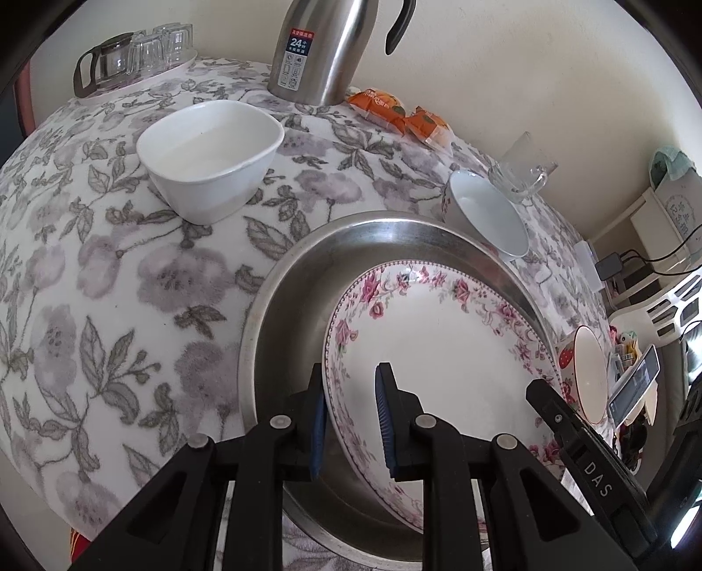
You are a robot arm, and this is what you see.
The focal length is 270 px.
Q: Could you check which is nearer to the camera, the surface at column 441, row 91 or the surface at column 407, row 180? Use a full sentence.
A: Of the surface at column 407, row 180 and the surface at column 441, row 91, the one nearer the lens is the surface at column 407, row 180.
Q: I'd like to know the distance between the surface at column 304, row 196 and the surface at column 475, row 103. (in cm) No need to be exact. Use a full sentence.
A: Measured in 3D, the distance from the surface at column 304, row 196 to the surface at column 475, row 103 is 44cm.
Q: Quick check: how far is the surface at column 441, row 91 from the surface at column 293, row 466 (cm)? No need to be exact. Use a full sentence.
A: Going straight from the surface at column 441, row 91 to the surface at column 293, row 466 covers 59cm.
